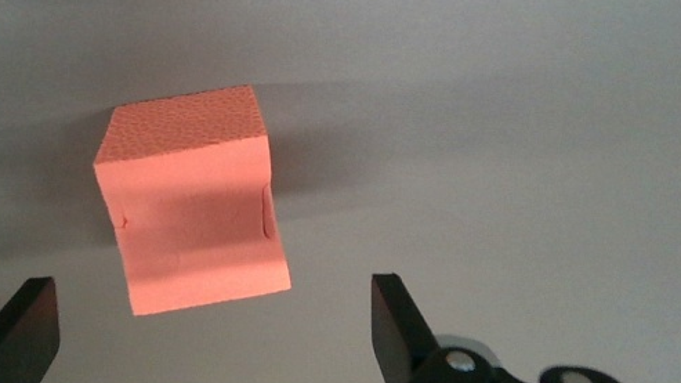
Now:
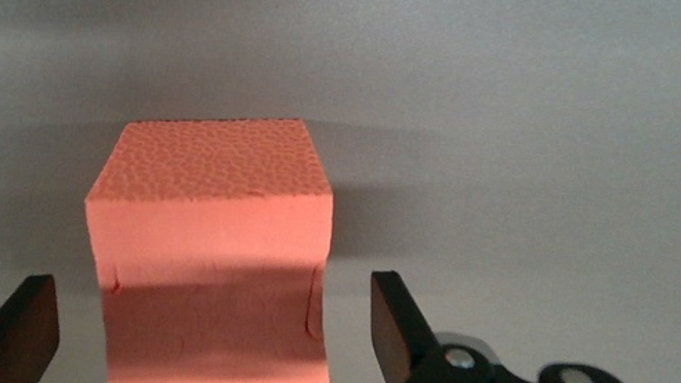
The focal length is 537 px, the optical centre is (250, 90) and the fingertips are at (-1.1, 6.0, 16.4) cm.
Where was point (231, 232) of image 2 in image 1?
[199, 171]
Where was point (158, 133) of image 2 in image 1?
[140, 111]
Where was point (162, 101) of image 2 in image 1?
[141, 83]
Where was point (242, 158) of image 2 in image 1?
[204, 120]
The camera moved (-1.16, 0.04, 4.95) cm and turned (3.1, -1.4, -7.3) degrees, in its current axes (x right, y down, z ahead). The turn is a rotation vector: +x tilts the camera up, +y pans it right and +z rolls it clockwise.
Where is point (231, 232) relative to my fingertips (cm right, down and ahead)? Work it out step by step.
In image 1: (199, 171)
Lens distortion: small
Corrected for the turn = (199, 171) rotated by (-3.1, 1.4, 7.3) degrees = (200, 194)
Shift in y = 194 − 232 = -38 px
Pixels from centre = 194 − 90 = 104 px
Depth = (focal length × move down − pixels from centre × move ahead) / shift = (537 × 0.04 − 104 × 4.95) / (-38) = (21.48 − 514.8) / (-38) = -493.32 / (-38) = 13.0 cm
Right of the camera = (x − centre x) × depth / focal length = (231 − 250) × 13.0 / 537 = -0.5 cm
Down from the camera = (y − centre y) × depth / focal length = (232 − 90) × 13.0 / 537 = 3.4 cm
Offset = (right, down, depth) − fingertips = (-0.5, 3.4, 13.0) − (-1.1, 6.0, 16.4) = (0.6, -2.6, -3.4) cm
Would closing now pinch that exact spot? no
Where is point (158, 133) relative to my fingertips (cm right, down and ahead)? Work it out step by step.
In image 1: (140, 111)
Lens distortion: small
Corrected for the turn = (140, 111) rotated by (-3.1, 1.4, 7.3) degrees = (150, 127)
Shift in x = 150 − 158 = -8 px, too small to triangulate
Depth ≈ 16.8 cm
Right of the camera = (x − centre x) × depth / focal length = (158 − 250) × 16.8 / 537 = -2.9 cm
Down from the camera = (y − centre y) × depth / focal length = (133 − 90) × 16.8 / 537 = 1.3 cm
Offset = (right, down, depth) − fingertips = (-2.9, 1.3, 16.8) − (-1.1, 6.0, 16.4) = (-1.8, -4.7, 0.4) cm
Would closing now pinch that exact spot? no
